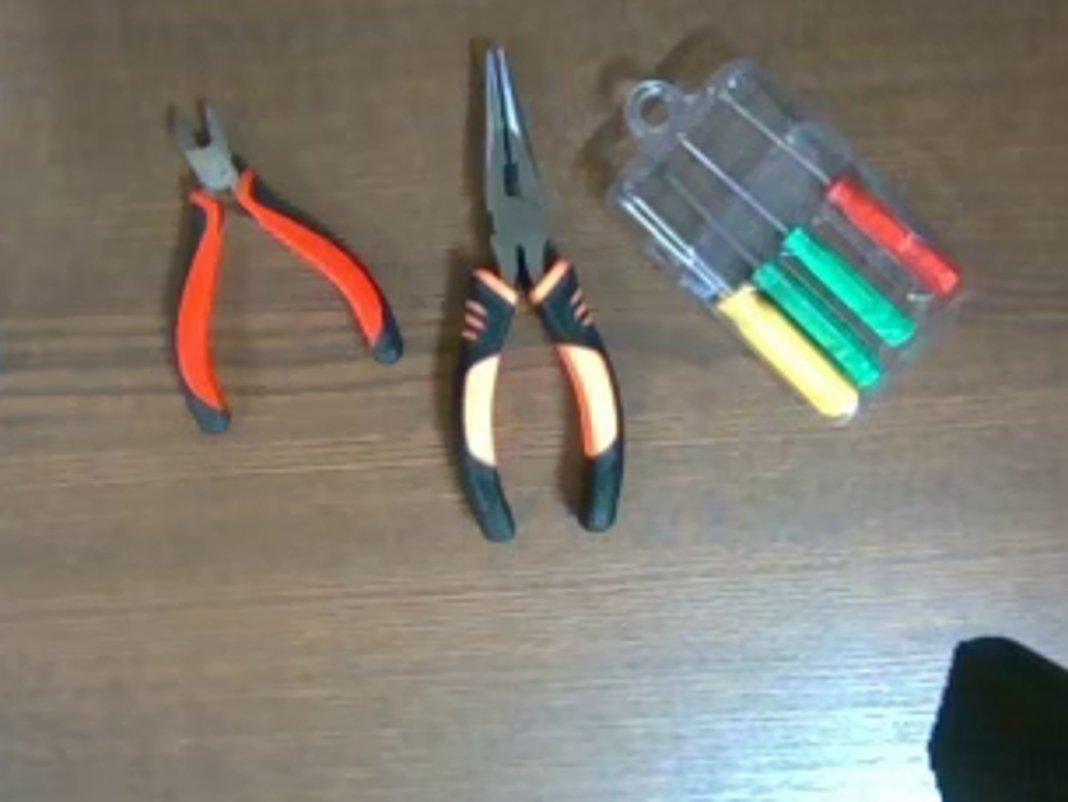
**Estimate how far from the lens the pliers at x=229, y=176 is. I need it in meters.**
0.394 meters

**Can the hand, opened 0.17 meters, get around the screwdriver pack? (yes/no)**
yes

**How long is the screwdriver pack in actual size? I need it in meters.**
0.133 meters

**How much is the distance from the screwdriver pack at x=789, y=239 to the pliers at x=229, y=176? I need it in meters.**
0.195 meters

